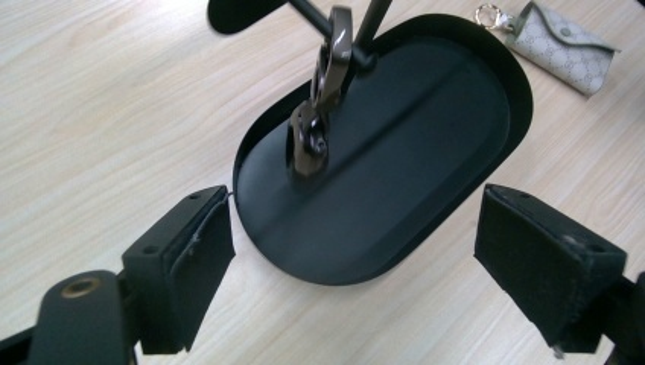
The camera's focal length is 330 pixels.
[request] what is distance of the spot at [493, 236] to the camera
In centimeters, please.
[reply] The camera is 9.0 centimeters from the spot at [493, 236].
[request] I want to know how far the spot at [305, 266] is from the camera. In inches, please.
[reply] I'd estimate 10.0 inches.
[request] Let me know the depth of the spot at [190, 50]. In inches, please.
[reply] Its depth is about 11.4 inches.
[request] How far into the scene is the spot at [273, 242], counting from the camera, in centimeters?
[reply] Depth: 25.3 centimeters.
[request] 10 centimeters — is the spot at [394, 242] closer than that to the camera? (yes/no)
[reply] No
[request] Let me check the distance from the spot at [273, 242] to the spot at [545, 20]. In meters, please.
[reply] approx 0.353 meters
